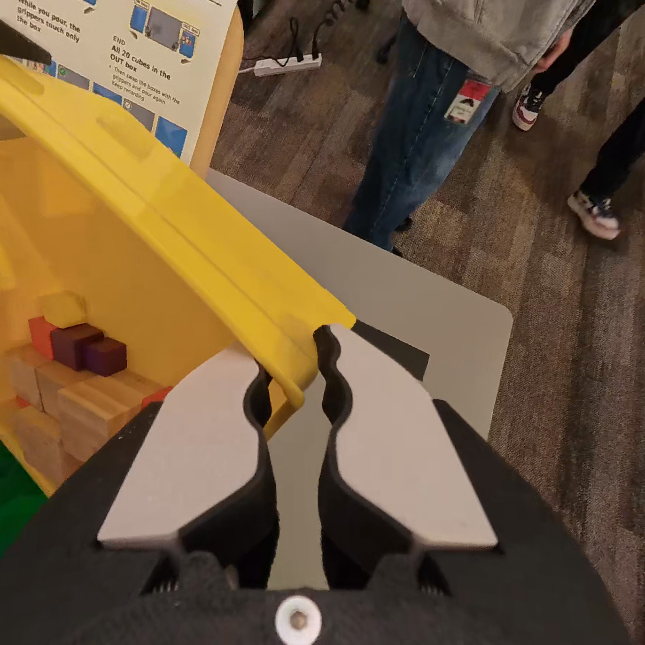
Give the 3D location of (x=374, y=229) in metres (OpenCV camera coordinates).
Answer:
(0.156, -0.285, 1.284)

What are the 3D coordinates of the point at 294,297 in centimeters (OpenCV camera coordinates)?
(-1.2, -0.8, 15.2)

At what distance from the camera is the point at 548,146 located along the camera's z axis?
2.073m

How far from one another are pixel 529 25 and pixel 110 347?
88.4cm

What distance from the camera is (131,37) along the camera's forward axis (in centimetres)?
33.7

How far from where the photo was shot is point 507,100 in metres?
2.155

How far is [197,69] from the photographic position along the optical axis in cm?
33.9

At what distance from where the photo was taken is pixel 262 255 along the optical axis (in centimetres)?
15.9

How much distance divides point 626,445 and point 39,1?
189.0cm

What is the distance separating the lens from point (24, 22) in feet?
1.121

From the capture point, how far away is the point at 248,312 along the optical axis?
0.391ft

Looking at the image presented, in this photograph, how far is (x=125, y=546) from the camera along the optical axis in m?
0.056

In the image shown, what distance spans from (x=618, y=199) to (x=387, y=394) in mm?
2442

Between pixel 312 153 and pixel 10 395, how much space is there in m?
1.627

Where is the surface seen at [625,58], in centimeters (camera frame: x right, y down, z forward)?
(176.8, -152.1, 258.1)

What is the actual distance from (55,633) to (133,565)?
0.46 inches

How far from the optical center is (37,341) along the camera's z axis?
0.792ft
